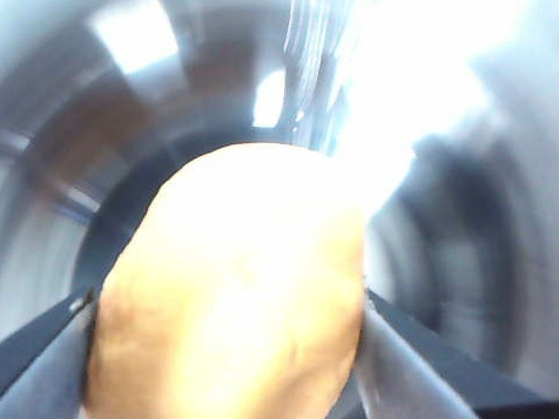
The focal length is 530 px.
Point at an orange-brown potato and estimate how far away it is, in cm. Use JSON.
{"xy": [228, 320], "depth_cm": 9.4}
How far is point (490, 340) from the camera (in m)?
0.197
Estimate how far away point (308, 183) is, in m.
0.112
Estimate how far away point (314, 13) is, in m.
0.199
